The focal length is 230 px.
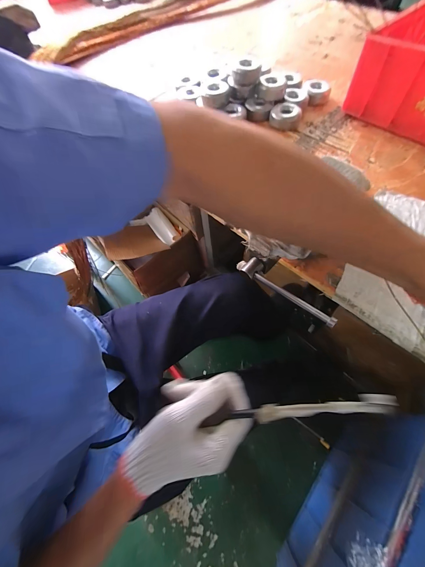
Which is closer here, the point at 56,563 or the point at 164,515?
the point at 56,563

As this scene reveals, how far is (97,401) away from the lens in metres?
0.329

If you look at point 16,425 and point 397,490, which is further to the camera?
point 397,490

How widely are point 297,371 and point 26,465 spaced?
3.120 feet

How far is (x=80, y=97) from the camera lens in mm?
138

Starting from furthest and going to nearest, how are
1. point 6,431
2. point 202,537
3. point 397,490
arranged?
point 202,537
point 397,490
point 6,431

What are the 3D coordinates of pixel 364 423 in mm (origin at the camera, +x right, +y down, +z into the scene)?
(515, 477, 799)

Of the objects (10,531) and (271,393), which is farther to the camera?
(271,393)

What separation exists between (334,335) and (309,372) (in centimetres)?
19.5

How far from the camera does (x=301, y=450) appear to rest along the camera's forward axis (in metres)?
0.880

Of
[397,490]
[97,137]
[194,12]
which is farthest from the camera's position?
[194,12]

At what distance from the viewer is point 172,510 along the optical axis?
82.4cm

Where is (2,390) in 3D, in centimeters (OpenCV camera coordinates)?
(-18.5, 9.4, 20.7)

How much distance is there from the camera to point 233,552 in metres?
0.772

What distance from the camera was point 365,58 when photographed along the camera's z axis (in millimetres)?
496

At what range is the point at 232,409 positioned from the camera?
0.248 meters

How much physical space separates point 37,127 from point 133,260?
844mm

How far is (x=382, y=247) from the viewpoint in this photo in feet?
0.604

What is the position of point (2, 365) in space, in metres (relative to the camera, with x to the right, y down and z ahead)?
(-0.183, 0.072, 0.204)

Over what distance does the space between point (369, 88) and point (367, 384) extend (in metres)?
0.895

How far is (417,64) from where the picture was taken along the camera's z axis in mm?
448

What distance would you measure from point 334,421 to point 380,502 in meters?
0.387

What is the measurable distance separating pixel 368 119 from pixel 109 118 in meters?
0.671
